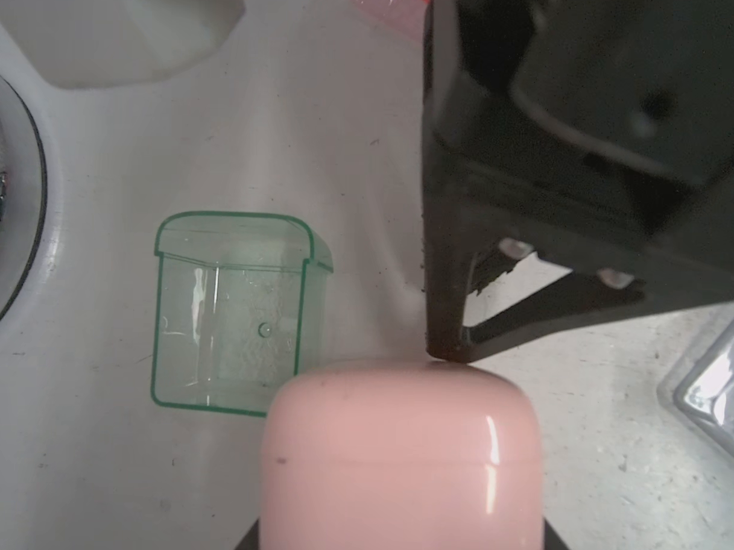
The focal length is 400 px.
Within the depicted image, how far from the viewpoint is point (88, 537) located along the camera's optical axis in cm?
16.5

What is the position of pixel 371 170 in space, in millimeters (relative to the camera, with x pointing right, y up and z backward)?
(3, 39, -165)

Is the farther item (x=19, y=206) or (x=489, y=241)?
(x=19, y=206)

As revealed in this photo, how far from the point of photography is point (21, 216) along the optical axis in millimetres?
184

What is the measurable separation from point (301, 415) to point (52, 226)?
18.0 centimetres

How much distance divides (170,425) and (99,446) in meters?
0.034

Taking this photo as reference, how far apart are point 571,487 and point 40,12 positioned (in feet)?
0.584

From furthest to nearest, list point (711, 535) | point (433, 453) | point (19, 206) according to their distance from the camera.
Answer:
point (19, 206) > point (711, 535) > point (433, 453)

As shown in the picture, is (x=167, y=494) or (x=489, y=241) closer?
(x=489, y=241)

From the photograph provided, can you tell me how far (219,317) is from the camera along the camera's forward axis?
167 mm

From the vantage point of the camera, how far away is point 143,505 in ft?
0.534

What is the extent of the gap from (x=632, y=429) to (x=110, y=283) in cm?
21.3

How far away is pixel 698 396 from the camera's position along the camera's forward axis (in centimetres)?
13.6

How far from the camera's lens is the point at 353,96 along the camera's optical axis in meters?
0.170

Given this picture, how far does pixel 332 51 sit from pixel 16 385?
0.645 feet

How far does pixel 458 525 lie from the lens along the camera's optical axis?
0.069 meters

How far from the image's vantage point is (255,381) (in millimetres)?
161

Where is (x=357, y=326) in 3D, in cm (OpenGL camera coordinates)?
(-0.3, -1.9, -15.7)

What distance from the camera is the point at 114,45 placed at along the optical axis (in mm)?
67

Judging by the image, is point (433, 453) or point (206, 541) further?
point (206, 541)

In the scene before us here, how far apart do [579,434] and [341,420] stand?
10.7 centimetres

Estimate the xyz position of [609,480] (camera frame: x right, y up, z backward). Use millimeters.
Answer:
(83, -66, -137)

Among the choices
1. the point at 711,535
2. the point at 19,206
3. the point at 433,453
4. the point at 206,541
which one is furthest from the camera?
the point at 19,206
